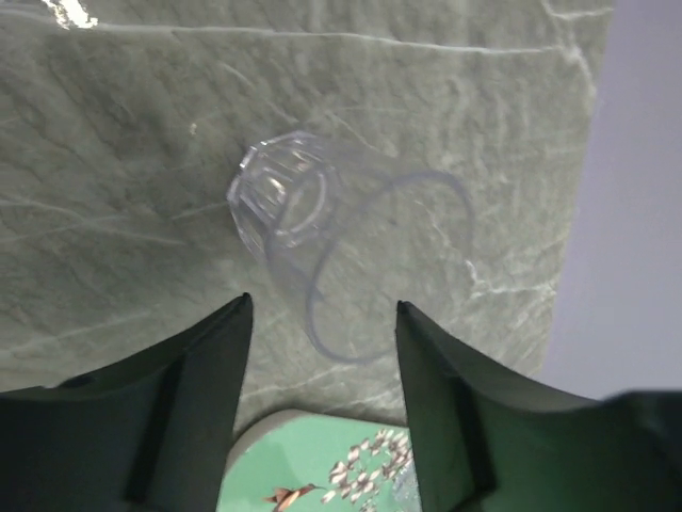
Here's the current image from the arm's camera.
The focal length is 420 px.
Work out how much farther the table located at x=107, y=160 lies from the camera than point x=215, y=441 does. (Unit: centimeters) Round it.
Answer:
Just about 6 cm.
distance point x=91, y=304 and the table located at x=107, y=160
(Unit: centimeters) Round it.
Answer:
Roughly 7 cm.
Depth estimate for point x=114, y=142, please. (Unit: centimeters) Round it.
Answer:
It's 16 cm away.
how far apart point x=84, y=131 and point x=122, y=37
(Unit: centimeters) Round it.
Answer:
4 cm
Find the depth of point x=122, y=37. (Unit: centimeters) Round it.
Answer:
It's about 15 cm away.
